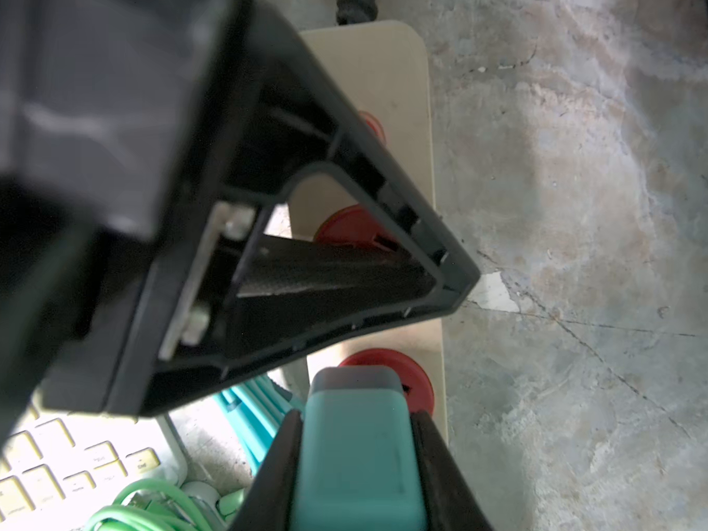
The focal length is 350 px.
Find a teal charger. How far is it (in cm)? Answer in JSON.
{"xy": [357, 490], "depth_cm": 6.7}
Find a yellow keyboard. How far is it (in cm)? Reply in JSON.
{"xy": [69, 460], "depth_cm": 15.8}
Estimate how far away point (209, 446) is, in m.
0.159
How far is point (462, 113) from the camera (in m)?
0.132
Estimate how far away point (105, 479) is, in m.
0.159
